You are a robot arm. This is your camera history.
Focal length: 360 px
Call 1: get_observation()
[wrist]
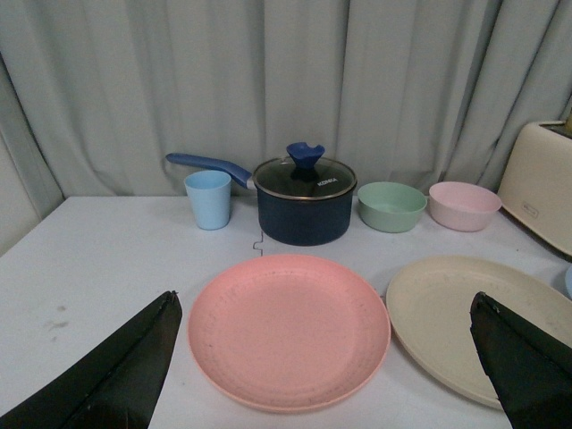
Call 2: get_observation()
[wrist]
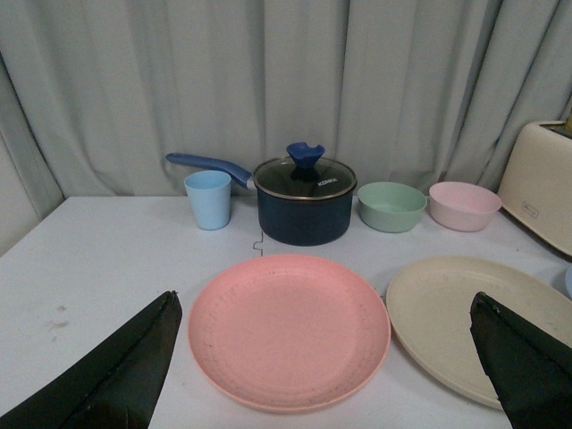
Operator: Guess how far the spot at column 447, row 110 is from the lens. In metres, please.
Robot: 0.601 m
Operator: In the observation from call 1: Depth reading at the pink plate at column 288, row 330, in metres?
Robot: 0.421 m
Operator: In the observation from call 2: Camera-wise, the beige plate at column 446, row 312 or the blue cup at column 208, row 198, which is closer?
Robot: the beige plate
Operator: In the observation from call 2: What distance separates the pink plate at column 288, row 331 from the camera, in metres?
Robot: 0.419 m
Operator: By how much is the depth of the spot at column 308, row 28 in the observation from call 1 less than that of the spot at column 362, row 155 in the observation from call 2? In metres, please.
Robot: 0.126 m
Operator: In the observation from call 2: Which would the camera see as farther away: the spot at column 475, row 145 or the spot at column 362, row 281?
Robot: the spot at column 475, row 145
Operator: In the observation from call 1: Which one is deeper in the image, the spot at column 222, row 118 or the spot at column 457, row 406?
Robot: the spot at column 222, row 118
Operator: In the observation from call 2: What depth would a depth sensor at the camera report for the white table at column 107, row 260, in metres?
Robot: 0.541 m
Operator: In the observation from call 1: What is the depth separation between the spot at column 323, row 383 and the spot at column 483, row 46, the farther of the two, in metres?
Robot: 0.201 m
